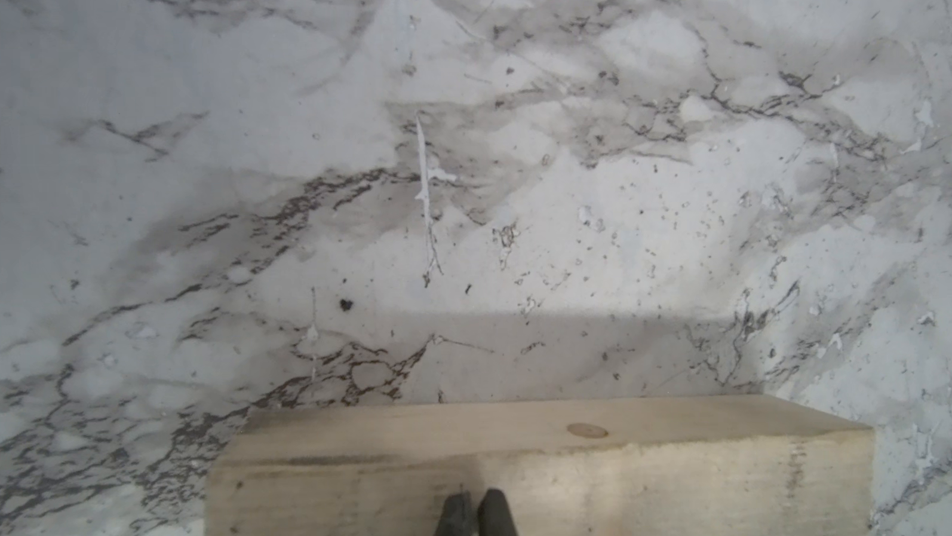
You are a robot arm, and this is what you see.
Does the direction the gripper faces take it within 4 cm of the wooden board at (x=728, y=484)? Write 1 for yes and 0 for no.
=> 0
